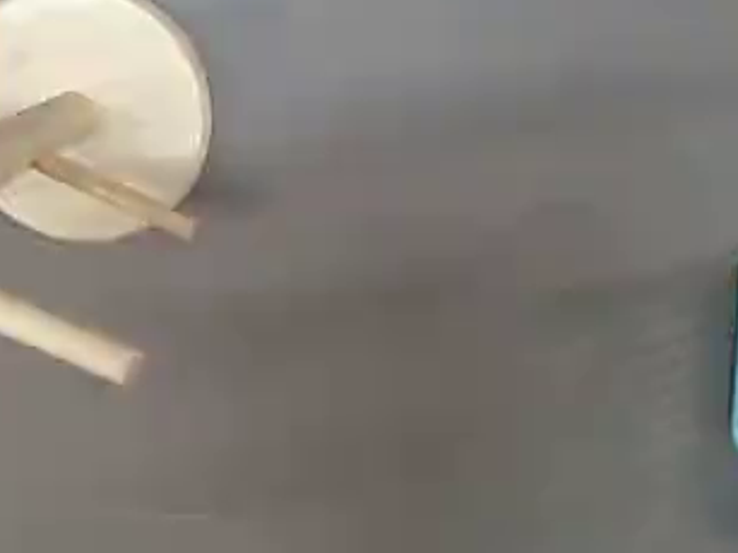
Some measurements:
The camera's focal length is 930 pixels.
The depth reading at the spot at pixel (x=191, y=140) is 53.2 cm.
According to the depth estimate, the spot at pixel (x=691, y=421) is 62.4 cm from the camera.
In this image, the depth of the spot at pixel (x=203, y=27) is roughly 52.4 cm.
